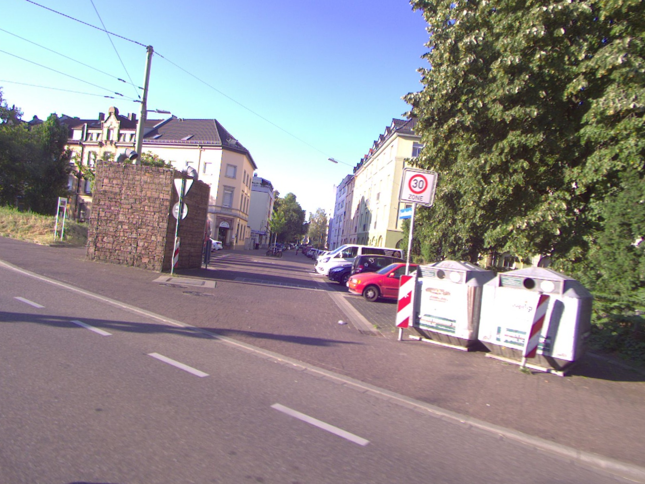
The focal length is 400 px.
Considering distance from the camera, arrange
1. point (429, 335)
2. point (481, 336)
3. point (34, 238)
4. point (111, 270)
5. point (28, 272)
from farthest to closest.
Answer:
1. point (34, 238)
2. point (111, 270)
3. point (28, 272)
4. point (429, 335)
5. point (481, 336)

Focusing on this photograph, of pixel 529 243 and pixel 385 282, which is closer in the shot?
pixel 529 243

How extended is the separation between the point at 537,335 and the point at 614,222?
4590 millimetres

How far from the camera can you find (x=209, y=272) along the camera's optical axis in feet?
54.8

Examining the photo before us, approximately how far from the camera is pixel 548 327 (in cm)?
642

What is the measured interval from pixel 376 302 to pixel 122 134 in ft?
165

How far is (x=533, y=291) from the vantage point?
7.98 metres

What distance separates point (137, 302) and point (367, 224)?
45487 mm

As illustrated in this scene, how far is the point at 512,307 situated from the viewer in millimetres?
6822

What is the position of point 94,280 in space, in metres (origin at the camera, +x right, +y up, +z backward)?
(-5.84, -0.95, -10.10)

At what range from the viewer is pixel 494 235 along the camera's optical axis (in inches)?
495

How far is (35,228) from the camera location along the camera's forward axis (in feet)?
64.9

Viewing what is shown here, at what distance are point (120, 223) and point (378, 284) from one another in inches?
367

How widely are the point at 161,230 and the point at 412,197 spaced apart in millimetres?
9535

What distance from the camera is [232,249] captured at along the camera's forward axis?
156ft

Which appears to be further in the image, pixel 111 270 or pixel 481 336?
pixel 111 270

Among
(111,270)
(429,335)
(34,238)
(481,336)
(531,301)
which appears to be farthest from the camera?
(34,238)

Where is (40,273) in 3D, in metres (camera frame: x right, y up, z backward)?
(-7.31, -0.78, -10.21)

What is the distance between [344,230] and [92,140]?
41688 mm

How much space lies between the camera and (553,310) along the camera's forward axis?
6385 mm

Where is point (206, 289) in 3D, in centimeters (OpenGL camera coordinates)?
(-332, -132, -1132)

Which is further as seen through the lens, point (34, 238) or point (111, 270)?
point (34, 238)

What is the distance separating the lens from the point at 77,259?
14358 millimetres
